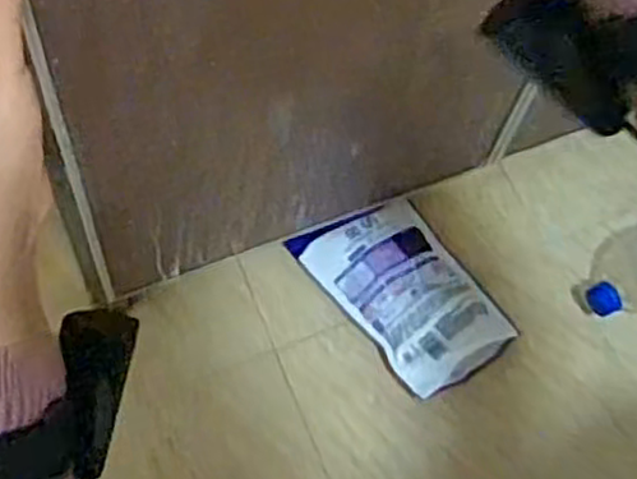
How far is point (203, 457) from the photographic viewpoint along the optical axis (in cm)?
80.0

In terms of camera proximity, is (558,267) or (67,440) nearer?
(67,440)

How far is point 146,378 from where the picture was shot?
2.658 ft

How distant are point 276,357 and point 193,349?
0.08 m

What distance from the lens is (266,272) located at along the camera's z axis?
0.87m

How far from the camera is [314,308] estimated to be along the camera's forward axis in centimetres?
85.8

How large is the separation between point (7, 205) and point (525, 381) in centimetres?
62.8

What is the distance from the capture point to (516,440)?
83.2 centimetres

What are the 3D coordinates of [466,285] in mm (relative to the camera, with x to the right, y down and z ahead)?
(137, 41, 852)

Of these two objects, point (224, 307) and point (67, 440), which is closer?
point (67, 440)

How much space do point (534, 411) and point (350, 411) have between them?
16.8cm

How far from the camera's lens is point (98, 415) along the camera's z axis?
1.278 ft

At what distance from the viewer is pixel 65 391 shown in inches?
14.36

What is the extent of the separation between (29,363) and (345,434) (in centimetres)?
51.5

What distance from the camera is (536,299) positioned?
88.1 cm

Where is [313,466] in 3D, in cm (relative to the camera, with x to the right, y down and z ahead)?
(-0.6, 19.7, 80.9)

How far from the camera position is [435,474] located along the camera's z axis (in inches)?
31.97

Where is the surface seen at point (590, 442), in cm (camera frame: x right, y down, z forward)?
(24.0, 17.7, 82.9)

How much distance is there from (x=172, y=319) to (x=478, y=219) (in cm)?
32.1

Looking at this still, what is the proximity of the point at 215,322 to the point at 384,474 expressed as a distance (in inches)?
7.98
